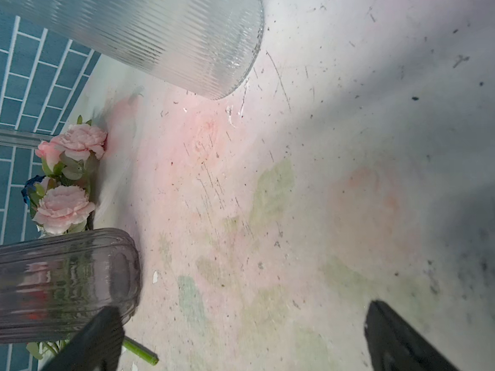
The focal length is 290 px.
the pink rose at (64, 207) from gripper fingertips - 39 centimetres
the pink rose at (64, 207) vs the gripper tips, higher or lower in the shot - higher
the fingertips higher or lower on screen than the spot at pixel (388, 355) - higher
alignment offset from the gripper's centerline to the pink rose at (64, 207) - left 24 centimetres, down 16 centimetres
